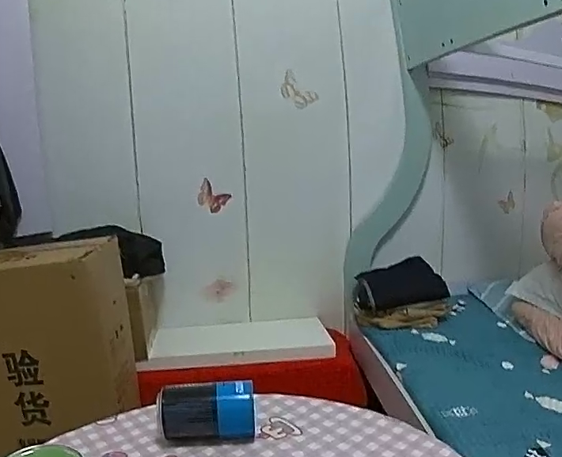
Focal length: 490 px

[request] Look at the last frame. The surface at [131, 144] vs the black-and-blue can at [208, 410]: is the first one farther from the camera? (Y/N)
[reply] Y
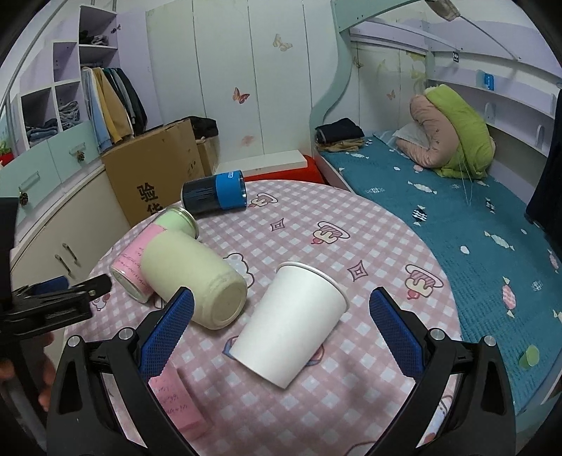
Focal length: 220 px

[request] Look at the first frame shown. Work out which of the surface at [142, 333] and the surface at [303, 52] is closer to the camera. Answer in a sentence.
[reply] Weighing the surface at [142, 333] against the surface at [303, 52] for camera distance, the nearer is the surface at [142, 333].
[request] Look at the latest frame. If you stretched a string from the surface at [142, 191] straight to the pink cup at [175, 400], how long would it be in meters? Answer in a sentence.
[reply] The surface at [142, 191] and the pink cup at [175, 400] are 1.08 m apart.
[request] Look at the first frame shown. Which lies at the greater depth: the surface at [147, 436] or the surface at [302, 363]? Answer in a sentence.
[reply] In terms of distance to the camera, between the surface at [147, 436] and the surface at [302, 363] the larger belongs to the surface at [302, 363].
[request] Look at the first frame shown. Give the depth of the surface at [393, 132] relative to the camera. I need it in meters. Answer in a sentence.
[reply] Judging by eye, the surface at [393, 132] is 1.87 m from the camera.
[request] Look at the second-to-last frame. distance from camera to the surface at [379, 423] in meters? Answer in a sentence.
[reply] Along the camera's viewing axis, the surface at [379, 423] is 0.57 m out.
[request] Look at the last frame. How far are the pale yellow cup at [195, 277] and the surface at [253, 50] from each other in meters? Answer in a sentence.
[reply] The straight-line distance between the pale yellow cup at [195, 277] and the surface at [253, 50] is 1.63 m.
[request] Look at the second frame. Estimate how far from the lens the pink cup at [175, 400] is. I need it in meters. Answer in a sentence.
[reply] Seen from the camera, the pink cup at [175, 400] lies at a depth of 0.11 m.
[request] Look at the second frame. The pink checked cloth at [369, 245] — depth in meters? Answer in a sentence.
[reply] The distance between the lens and the pink checked cloth at [369, 245] is 0.27 m.
